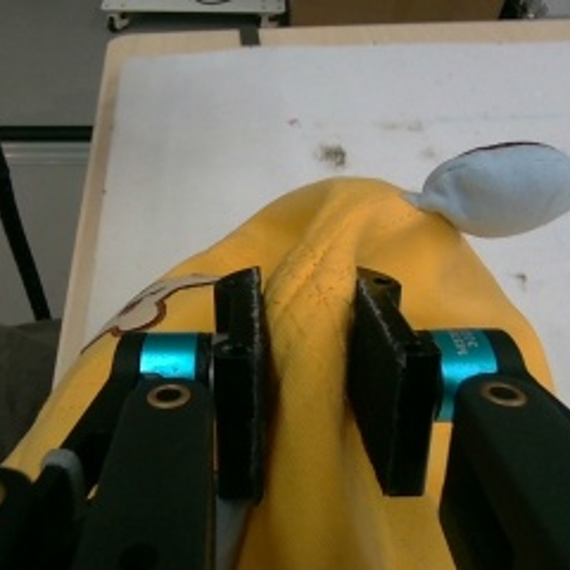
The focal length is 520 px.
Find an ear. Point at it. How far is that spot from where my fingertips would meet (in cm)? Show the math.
Where the fingertips would meet: pixel (290, 314), depth ≈ 11.2 cm
Ear: pixel (499, 188), depth ≈ 8.7 cm
Ahead = object depth - fingertip depth = 8.7 - 11.2 = -2.5 cm
Right of the fingertips ≈ 3.3 cm
Down from the fingertips ≈ -2.3 cm
Straight-line distance = sqrt(ahead^2 + right^2 + down^2) = sqrt((-2.5)^2 + 3.3^2 + (-2.3)^2) = 4.7 cm
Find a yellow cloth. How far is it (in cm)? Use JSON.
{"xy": [317, 309], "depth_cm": 9.0}
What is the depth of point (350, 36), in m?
0.543
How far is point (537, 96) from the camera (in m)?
0.453
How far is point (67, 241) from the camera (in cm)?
118.6
